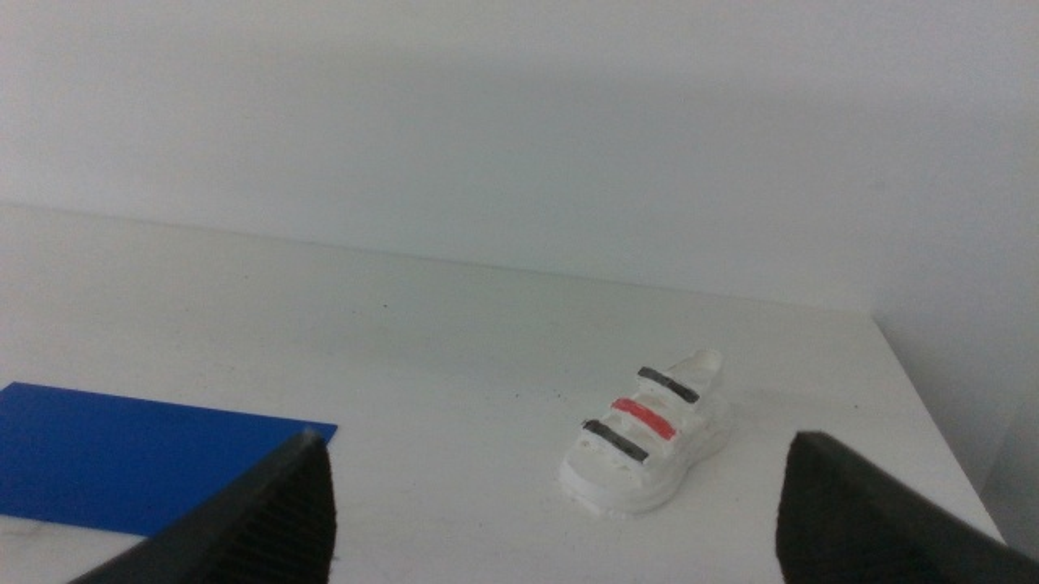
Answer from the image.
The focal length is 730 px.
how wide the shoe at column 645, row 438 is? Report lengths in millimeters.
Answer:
54 mm
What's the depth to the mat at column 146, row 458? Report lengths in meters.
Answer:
0.392 m
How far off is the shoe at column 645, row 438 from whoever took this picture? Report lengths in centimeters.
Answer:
37.4 cm
